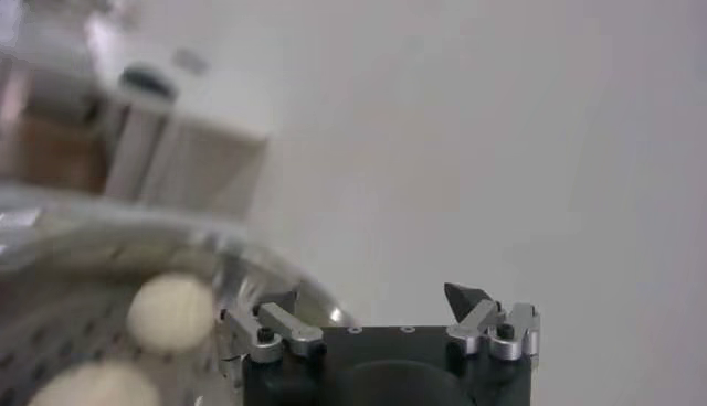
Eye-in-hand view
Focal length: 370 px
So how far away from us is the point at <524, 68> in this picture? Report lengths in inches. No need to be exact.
roughly 18 in

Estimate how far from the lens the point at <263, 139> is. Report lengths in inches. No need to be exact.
roughly 35 in

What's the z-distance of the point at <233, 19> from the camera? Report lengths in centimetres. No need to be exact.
roughly 107 cm

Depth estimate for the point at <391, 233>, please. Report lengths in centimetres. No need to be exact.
roughly 58 cm

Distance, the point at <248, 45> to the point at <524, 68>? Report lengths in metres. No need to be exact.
roughly 0.78 m

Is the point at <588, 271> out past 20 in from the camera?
no

